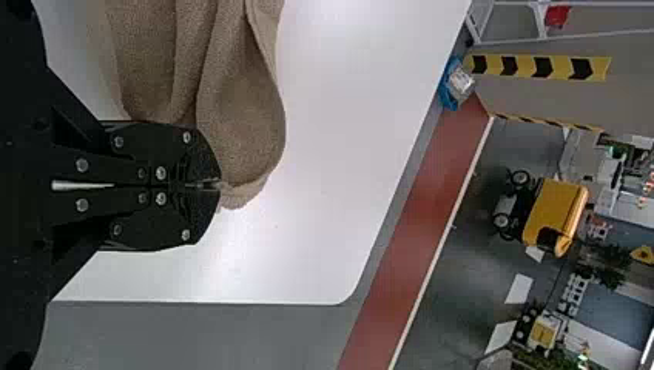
The surface at column 429, row 76 appears at a camera distance of 55 centimetres.
The photo places the surface at column 279, row 275 at a depth of 43 centimetres.
Looking through the camera, the surface at column 477, row 344 is about 514 centimetres away.
Between the surface at column 506, row 53 and the surface at column 506, row 341, the one more in the foreground is the surface at column 506, row 53.
